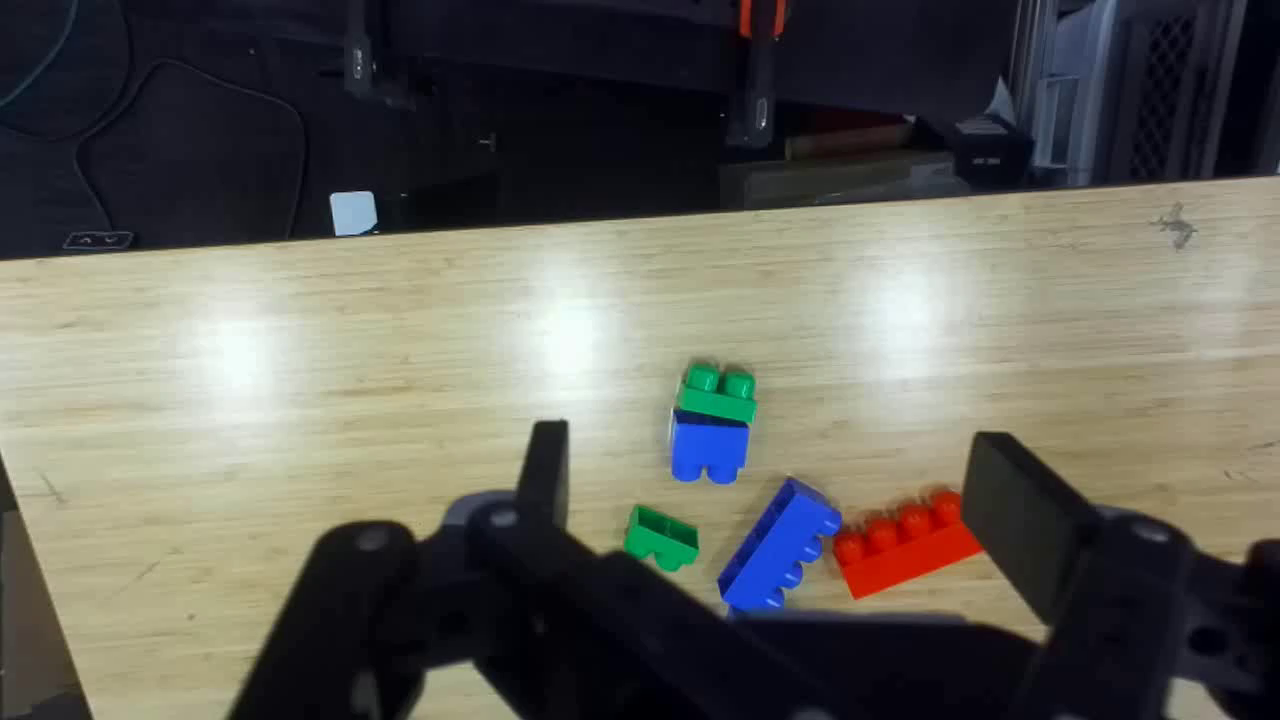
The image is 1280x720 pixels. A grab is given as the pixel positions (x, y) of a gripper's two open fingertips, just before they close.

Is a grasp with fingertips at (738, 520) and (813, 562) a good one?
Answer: Yes

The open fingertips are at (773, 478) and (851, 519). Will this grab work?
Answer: No

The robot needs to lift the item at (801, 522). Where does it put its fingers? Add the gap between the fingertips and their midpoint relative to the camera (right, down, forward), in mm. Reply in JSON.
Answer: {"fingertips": [[750, 514], [840, 497]], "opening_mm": 84, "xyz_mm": [141, 131, 673]}

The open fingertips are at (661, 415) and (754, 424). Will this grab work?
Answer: Yes

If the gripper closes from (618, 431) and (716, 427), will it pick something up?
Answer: No

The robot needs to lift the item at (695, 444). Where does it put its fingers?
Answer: [[663, 406], [758, 410]]

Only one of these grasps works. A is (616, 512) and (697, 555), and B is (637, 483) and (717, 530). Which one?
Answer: A

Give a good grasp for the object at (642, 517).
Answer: [[645, 552], [678, 503]]

